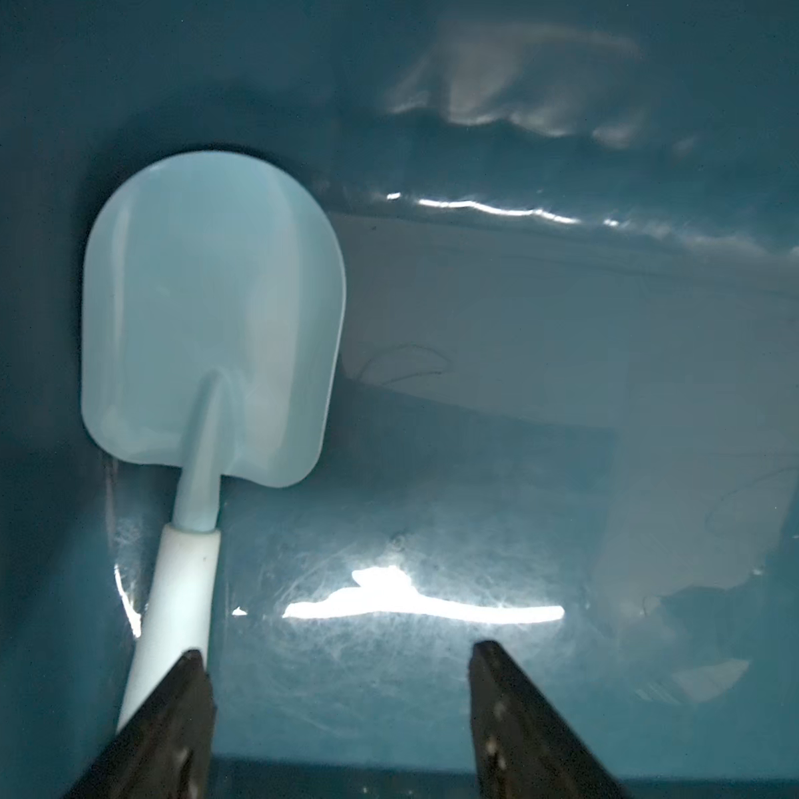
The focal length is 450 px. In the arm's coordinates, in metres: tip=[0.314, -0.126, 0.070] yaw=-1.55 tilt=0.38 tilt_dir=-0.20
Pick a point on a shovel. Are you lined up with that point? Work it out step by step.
Shovel: at (212, 281)
Spot straight below the gripper: (328, 554)
Error right in the picture ≈ -0.032 m
Error up in the picture ≈ 0.081 m
Picture right, in the arm's axes = (cos(yaw), sin(yaw)) = (cos(-1.55), sin(-1.55)) = (0.021, -1.000)
Picture up, in the arm's axes = (-sin(yaw), cos(yaw)) = (1.000, 0.021)
Move = error right × picture right + error up × picture up = -0.032 × (0.021, -1.000) + 0.081 × (1.000, 0.021) = (0.080, 0.034) m
Target = tip + move = (0.314, -0.126) + (0.080, 0.034) = (0.394, -0.092) m
Distance to move = √(0.080² + 0.034²) = 0.087 m
Lined up (within 0.02 m)? 0.087 ≥ 0.02, so no
